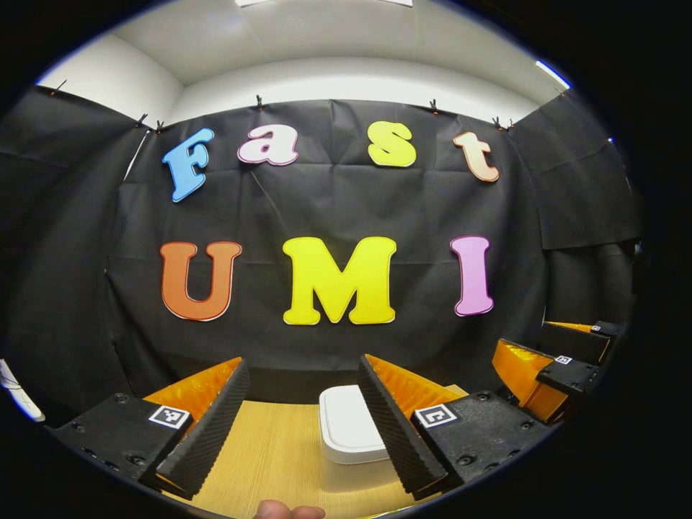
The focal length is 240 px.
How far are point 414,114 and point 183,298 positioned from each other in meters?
1.263

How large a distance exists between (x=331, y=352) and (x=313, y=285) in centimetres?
23.2

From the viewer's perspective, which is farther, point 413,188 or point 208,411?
point 413,188

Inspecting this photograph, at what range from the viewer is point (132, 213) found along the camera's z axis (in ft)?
1.805

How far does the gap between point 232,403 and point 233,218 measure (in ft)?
2.290

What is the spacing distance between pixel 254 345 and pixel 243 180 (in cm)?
60.7

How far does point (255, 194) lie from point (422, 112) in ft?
2.894

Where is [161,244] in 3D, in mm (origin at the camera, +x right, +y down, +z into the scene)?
(-615, -62, 597)

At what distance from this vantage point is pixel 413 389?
97 mm

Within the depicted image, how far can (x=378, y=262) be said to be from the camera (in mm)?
701

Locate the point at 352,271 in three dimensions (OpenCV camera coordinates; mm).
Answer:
(19, 40, 687)

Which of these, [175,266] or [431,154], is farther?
[431,154]

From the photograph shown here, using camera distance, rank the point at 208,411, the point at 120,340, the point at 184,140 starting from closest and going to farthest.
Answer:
the point at 208,411 → the point at 120,340 → the point at 184,140

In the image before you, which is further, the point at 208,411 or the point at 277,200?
the point at 277,200

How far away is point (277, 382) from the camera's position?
585mm

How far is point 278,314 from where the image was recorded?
63.0 cm

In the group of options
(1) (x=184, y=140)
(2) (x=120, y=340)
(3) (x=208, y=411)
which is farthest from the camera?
(1) (x=184, y=140)

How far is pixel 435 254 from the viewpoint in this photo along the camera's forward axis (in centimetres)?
71.7

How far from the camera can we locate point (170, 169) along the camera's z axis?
2.052 feet

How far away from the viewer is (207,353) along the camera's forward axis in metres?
0.562

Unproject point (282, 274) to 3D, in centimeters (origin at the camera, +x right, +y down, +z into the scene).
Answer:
(-18.6, 5.0, 66.2)

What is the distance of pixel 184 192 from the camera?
0.638 metres

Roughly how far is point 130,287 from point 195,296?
26.3 cm
